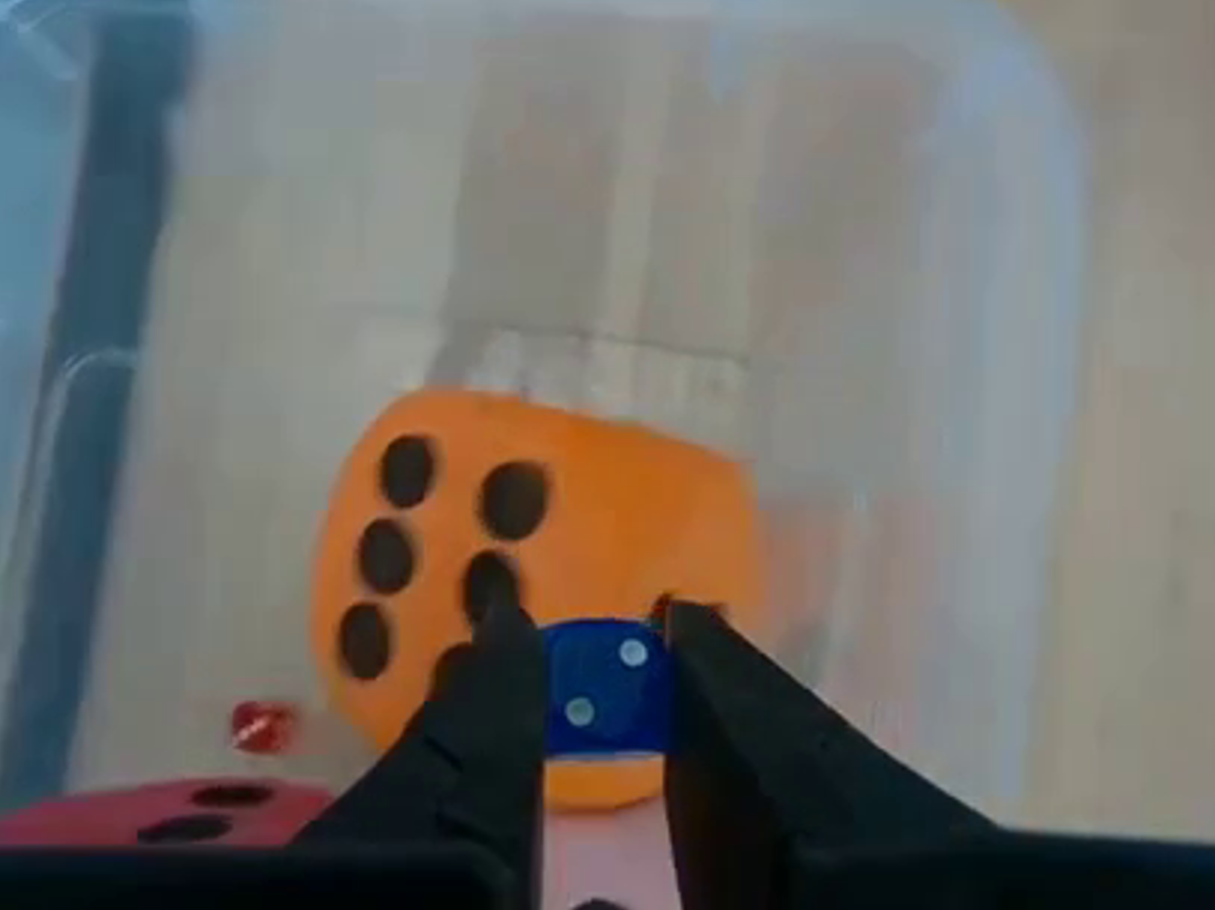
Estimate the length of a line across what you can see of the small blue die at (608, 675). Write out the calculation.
Actual size ≈ 1.4 cm
Edges: (607, 618), (611, 758)
Apparent size = √((611 − 607)² + (758 − 618)²) = 140 px
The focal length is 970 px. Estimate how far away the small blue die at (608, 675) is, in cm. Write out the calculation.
Depth = focal length × actual size / apparent size = 970 × 1.4 / 140 = 9.7 cm
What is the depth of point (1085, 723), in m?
0.267
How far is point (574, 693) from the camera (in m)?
0.094
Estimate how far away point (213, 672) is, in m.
0.303
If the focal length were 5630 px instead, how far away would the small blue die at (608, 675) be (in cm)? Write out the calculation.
Depth = focal length × actual size / apparent size = 5630 × 1.4 / 140 = 56.3 cm
